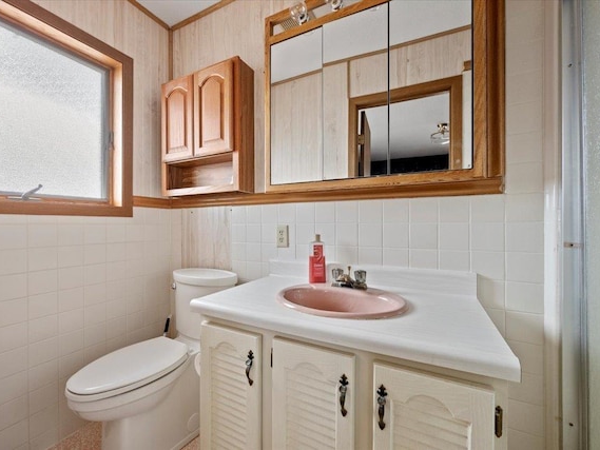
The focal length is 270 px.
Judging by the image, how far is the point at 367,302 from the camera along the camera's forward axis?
3.49ft

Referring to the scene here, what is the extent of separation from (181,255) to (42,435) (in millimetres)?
1077

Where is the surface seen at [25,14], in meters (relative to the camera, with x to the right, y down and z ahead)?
(-1.24, -0.96, 1.17)

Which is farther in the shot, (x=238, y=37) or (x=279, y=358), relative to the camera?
(x=238, y=37)

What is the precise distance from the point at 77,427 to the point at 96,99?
70.9 inches

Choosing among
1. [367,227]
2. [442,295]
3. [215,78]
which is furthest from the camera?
[215,78]

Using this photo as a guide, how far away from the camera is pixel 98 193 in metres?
1.55

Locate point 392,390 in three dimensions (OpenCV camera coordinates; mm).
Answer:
(228, 409, 671)

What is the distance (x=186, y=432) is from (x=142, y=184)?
1422 mm

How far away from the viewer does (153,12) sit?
1.72 meters

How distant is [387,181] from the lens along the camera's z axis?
1131mm

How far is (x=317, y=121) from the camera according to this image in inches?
50.7

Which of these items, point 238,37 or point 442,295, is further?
point 238,37

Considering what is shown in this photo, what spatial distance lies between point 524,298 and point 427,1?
118cm

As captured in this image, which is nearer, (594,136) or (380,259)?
(594,136)

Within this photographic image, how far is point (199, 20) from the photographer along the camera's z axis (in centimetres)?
176

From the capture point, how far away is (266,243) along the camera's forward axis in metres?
1.51

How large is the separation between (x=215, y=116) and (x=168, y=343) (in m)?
1.25

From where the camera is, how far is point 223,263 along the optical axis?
1.67 m

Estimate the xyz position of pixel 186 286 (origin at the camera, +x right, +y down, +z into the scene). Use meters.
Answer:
(-0.66, 0.35, 1.52)

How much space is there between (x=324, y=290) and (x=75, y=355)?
1.34m

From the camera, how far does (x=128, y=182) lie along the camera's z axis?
1579mm

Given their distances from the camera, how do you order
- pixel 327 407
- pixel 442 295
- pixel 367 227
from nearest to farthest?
pixel 327 407, pixel 442 295, pixel 367 227
